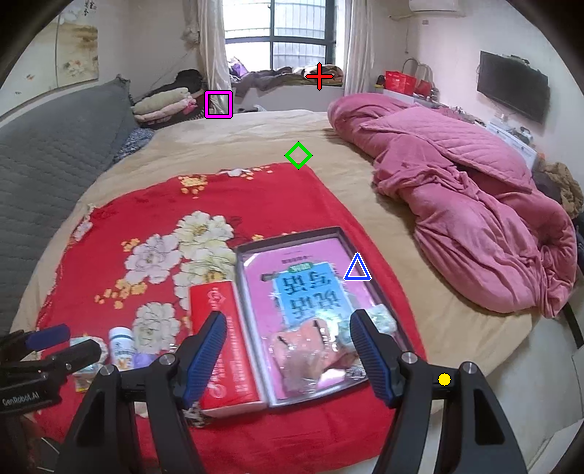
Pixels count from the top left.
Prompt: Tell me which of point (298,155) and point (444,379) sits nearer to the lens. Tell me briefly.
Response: Should be point (444,379).

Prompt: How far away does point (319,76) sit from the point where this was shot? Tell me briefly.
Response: Estimated at 85.6 inches.

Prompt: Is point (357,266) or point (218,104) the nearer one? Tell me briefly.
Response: Point (357,266), it seems.

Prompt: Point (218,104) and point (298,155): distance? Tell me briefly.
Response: The distance is about 69.9 inches.

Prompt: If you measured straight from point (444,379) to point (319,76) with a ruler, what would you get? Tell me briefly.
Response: That's roughly 124.5 inches.

